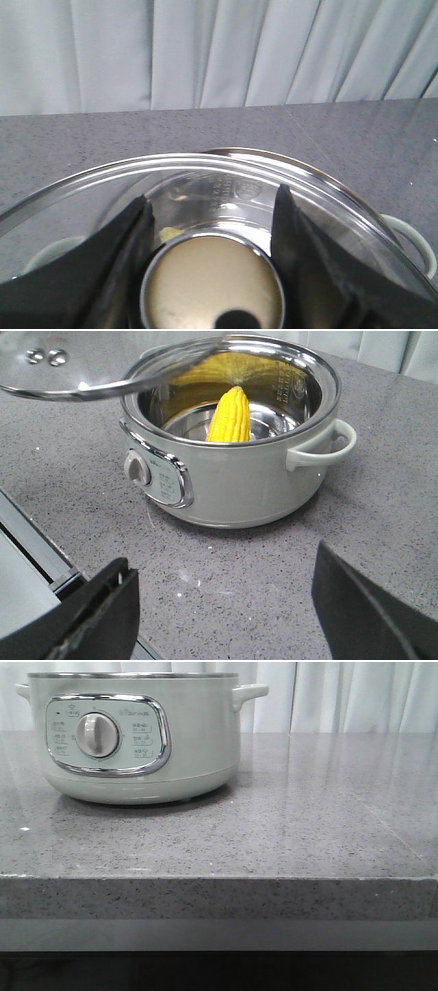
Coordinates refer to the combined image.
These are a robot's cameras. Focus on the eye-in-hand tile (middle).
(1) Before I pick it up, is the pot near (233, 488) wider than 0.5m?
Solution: Nope
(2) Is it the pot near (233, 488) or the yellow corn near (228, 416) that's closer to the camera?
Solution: Looks like the pot.
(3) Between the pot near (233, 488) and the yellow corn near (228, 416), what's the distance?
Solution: That's roughly 4.6in.
